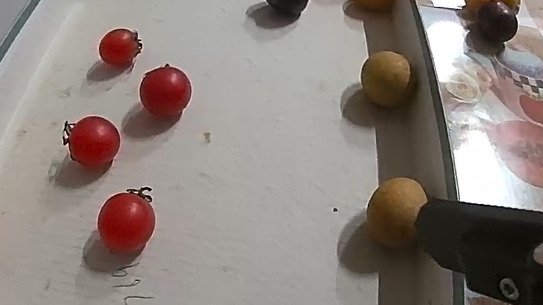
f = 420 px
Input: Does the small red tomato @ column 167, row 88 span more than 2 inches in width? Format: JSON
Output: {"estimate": false}
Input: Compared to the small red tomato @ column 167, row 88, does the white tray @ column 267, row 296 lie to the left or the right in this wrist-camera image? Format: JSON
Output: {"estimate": "right"}
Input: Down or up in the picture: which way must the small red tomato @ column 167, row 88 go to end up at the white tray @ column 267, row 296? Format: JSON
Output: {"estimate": "down"}
